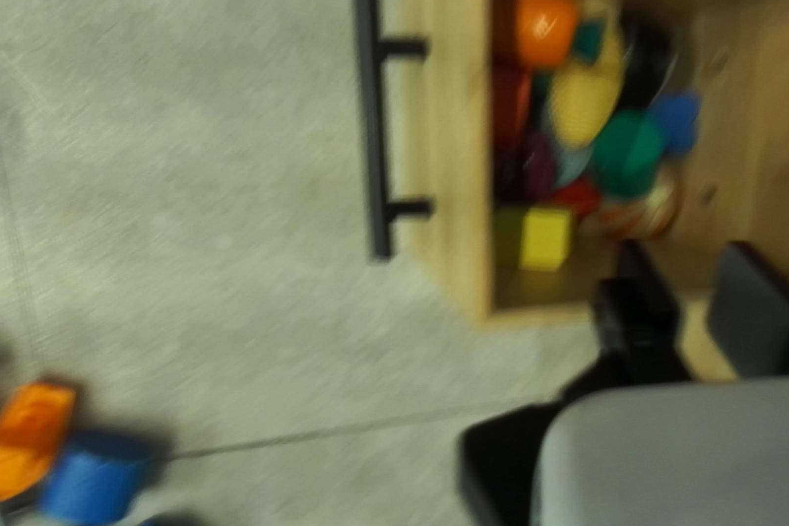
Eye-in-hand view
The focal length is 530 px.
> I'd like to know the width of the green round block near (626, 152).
My estimate is 3.9 cm.
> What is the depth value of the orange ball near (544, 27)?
Roughly 24.2 cm.
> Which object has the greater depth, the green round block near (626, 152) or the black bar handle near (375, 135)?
The green round block is farther.
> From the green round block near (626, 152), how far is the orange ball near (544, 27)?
Somewhere around 8.7 cm.
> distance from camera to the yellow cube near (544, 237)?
That's 28.1 cm.
